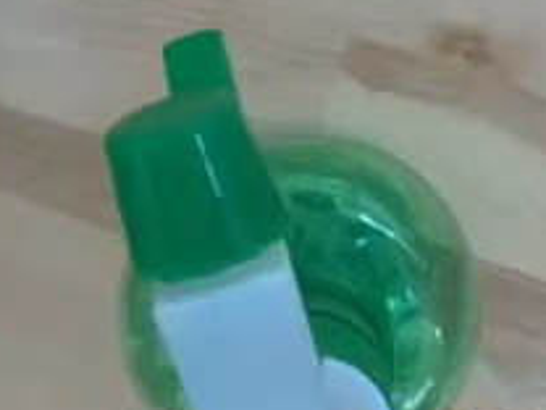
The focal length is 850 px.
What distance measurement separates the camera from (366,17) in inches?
9.54

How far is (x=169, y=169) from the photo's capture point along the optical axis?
7.9 centimetres

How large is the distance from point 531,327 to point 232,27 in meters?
0.123

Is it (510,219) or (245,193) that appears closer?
(245,193)

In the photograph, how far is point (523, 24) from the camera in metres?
0.241

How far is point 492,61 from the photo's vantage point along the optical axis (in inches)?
9.56

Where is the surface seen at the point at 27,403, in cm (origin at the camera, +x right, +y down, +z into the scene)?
(-7.8, 6.3, 26.2)

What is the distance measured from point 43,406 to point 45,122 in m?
0.089

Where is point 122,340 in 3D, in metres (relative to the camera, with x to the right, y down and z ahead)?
(-0.047, 0.042, 0.259)

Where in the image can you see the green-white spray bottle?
[290, 306]

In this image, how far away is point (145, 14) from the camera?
244mm

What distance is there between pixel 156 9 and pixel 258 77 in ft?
0.112

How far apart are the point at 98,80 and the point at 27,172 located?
0.035 metres

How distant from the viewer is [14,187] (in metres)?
0.252

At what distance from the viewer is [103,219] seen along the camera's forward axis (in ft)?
0.829

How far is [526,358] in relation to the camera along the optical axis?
25.5 cm
